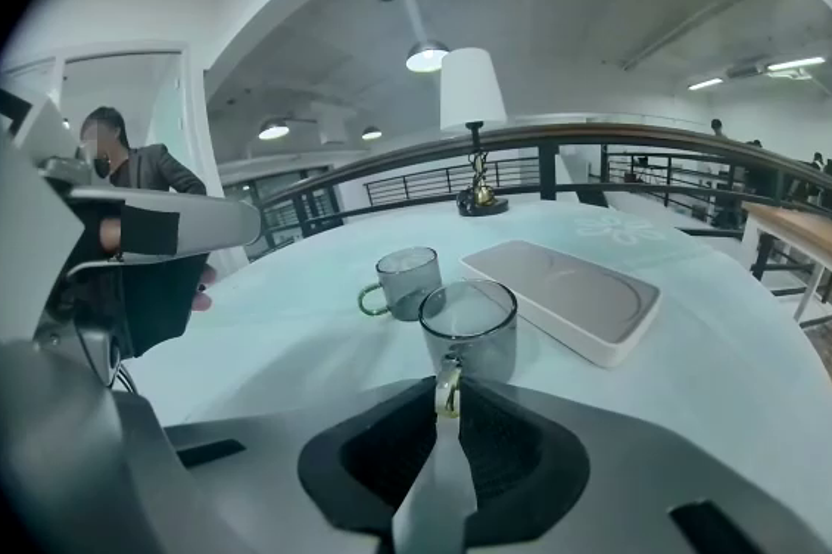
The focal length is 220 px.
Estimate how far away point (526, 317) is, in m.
0.165
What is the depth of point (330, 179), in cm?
96.7
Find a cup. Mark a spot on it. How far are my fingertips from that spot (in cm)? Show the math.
Where the fingertips would meet: at (436, 378), depth ≈ 10.7 cm
Cup: at (410, 273), depth ≈ 17.3 cm
Ahead = object depth - fingertip depth = 17.3 - 10.7 = 6.6 cm
Right of the fingertips ≈ -2.4 cm
Down from the fingertips ≈ -5.3 cm
Total distance = √(ahead² + right² + down²) = √(6.6² + (-2.4)² + (-5.3)²) = 8.8 cm
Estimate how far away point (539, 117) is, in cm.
409.9
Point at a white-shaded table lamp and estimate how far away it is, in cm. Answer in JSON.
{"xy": [471, 100], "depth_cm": 39.4}
